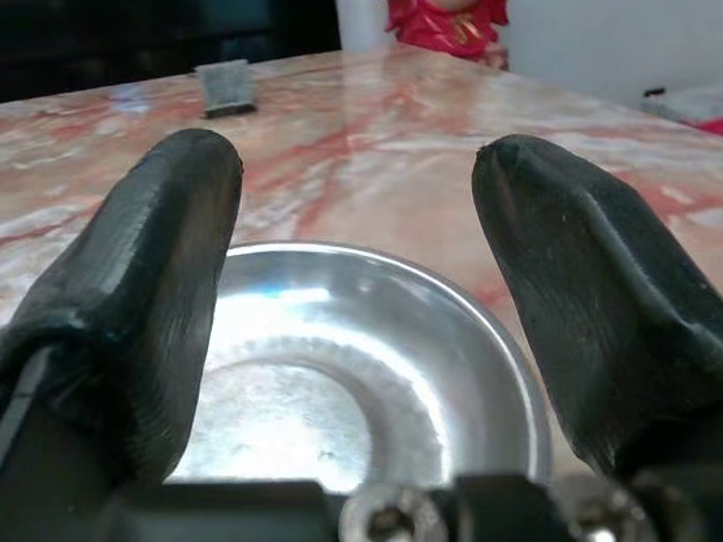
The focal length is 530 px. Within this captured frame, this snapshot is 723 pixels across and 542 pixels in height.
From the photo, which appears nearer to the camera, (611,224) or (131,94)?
(611,224)

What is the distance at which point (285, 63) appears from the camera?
72.4 centimetres

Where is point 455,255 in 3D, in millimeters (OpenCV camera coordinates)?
(48, -9, 273)

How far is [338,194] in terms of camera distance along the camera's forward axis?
351 millimetres

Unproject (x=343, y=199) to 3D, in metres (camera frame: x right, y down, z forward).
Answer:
(-0.012, -0.047, 0.343)

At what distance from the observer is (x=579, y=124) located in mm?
438

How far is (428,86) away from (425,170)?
0.240 m

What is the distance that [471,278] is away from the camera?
0.252 m

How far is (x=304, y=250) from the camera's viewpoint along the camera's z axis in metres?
0.233

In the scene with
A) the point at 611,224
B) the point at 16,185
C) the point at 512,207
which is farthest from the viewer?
the point at 16,185

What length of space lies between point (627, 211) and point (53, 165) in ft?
1.640

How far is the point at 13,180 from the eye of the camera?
1.426ft

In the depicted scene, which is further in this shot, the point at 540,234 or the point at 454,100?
the point at 454,100

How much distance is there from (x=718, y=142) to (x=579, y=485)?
43.1 cm

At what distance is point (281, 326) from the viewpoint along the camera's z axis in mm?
226

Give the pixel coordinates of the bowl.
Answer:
[332,371]

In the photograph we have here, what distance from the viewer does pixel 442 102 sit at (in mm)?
513

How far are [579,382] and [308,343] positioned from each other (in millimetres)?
159
